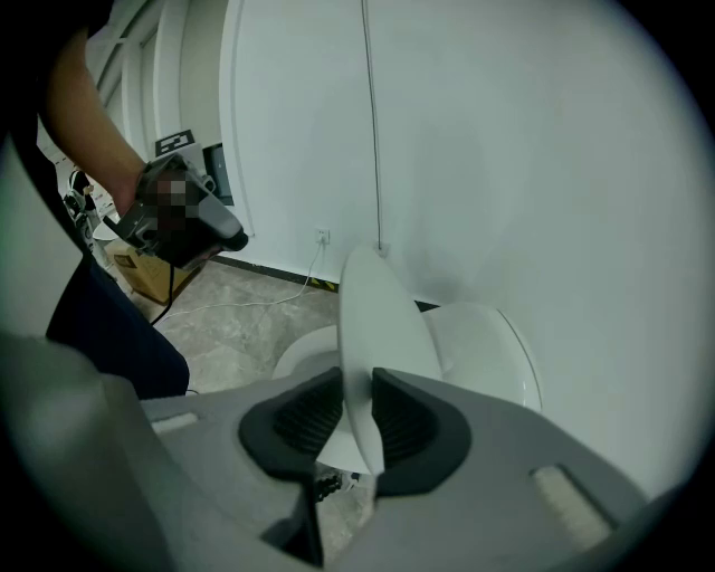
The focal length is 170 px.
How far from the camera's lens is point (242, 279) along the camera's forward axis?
3.957 feet

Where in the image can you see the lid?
(374,325)

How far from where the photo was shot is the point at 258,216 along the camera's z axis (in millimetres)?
958

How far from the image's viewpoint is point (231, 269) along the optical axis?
50.26 inches

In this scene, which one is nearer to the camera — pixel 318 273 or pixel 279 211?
pixel 279 211

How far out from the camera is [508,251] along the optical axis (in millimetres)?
744

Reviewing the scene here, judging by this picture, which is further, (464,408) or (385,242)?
(385,242)

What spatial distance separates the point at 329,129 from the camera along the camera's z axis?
588 mm

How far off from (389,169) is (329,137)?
0.31 meters

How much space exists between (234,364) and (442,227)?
52.35 inches

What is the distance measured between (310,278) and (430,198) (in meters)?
0.91

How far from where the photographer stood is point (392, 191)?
72.5 cm

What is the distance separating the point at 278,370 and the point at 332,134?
924 mm

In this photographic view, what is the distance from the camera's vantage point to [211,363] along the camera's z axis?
728 millimetres

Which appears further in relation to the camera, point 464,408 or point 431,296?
point 431,296

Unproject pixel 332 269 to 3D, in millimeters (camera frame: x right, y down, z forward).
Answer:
(-170, -96, 1113)

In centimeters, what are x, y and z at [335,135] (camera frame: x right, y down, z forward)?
(-9.8, -66.0, 60.5)

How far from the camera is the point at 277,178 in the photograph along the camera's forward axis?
0.78 metres
